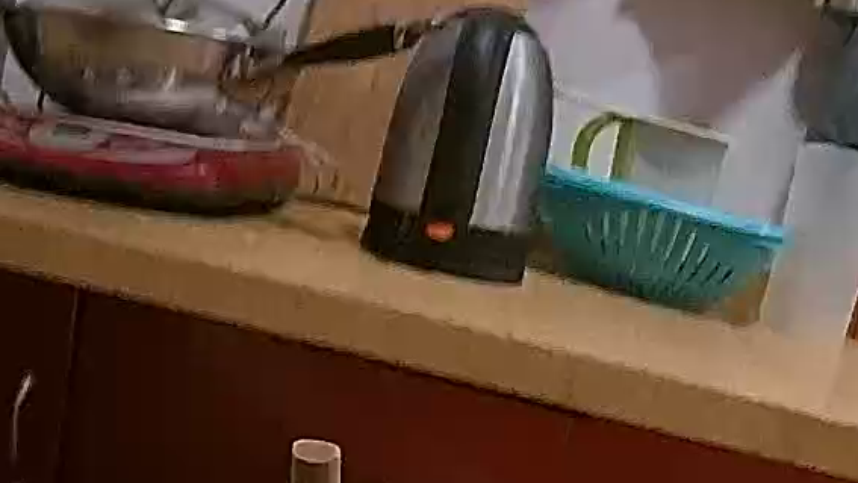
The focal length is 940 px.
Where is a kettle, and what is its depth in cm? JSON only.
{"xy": [474, 111], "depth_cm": 72.4}
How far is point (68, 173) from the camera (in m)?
0.76
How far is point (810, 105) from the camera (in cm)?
104.1
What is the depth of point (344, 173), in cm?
108.8
